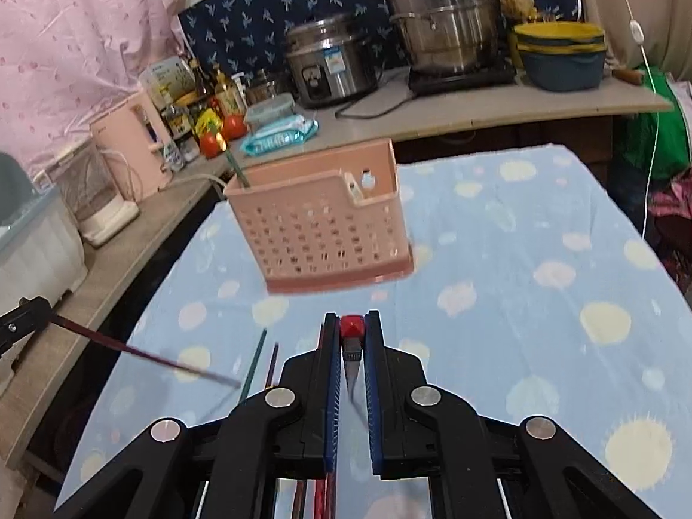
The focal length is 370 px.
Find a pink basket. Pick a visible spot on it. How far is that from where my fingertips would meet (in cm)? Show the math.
Where the fingertips would meet: pixel (356, 336), depth ≈ 12.9 cm
Pink basket: pixel (318, 224), depth ≈ 39.4 cm
Ahead = object depth - fingertip depth = 39.4 - 12.9 = 26.5 cm
Right of the fingertips ≈ -3.8 cm
Down from the fingertips ≈ -4.7 cm
Total distance = √(ahead² + right² + down²) = √(26.5² + (-3.8)² + (-4.7)²) = 27.2 cm
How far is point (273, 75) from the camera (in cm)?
121.1
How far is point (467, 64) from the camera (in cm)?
83.8
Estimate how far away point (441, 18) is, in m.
0.764
